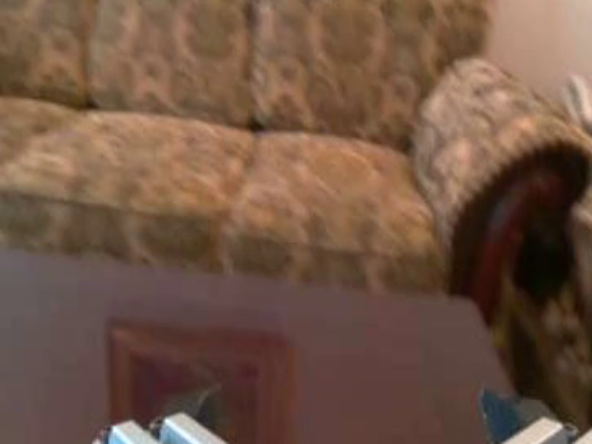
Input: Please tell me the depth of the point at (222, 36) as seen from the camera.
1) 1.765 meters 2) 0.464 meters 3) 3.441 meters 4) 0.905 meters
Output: 1)
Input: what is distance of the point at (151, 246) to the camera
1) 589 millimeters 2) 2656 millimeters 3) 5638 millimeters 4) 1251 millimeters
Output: 4)
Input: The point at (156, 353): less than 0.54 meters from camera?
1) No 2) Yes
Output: 1)
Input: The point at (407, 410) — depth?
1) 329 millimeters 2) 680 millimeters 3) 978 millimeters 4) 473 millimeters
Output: 2)
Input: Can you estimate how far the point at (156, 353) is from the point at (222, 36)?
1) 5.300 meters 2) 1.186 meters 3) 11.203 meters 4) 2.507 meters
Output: 2)
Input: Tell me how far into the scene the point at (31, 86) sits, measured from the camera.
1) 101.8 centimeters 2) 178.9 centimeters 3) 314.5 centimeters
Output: 2)
